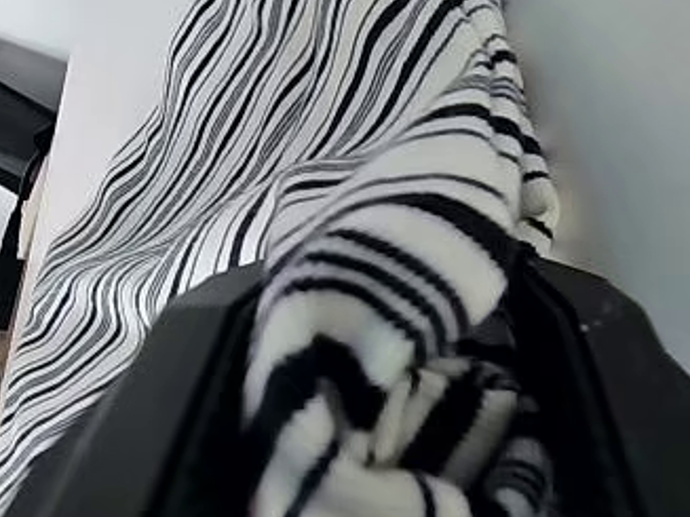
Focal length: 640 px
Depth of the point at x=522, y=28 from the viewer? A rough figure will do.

13 centimetres

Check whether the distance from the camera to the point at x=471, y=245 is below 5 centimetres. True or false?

false

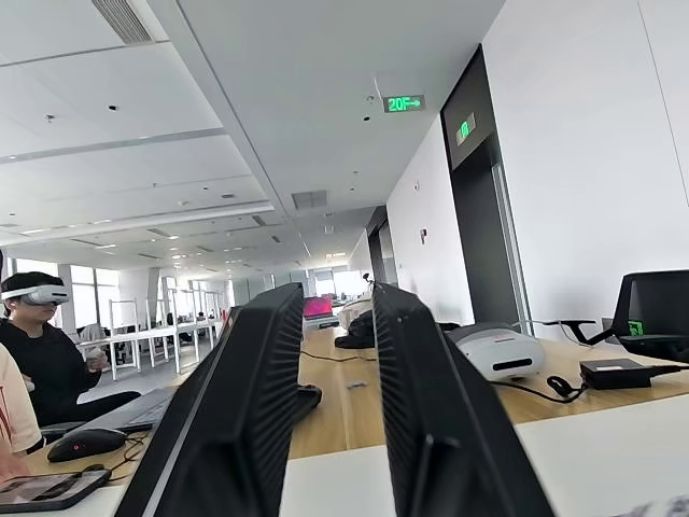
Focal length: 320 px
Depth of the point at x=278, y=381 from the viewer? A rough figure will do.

6 centimetres

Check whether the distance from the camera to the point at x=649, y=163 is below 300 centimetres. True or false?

true

